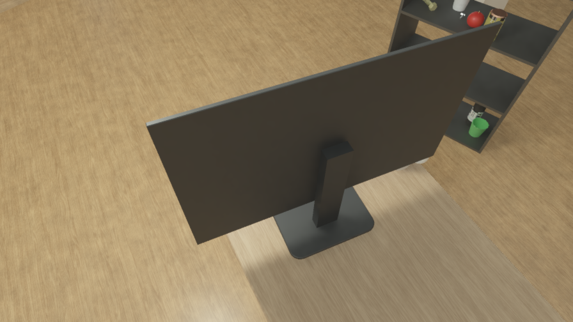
distance the monitor near column 313, row 141 to the point at column 220, row 243 - 3.7 ft.
closer: the monitor near column 313, row 141 or the point at column 186, row 317 - The monitor near column 313, row 141.
distance from camera to the point at column 490, row 215 - 5.8 ft.
the point at column 410, row 92 range from camera - 2.2 ft.
closest to lens, the point at column 265, row 221 or the point at column 195, row 105 - The point at column 265, row 221.
lens-to-point at column 220, row 243 distance - 5.5 ft.
the point at column 302, row 99 depth - 1.9 ft.
range the point at column 195, row 105 to the point at column 302, row 99 - 5.6 ft.
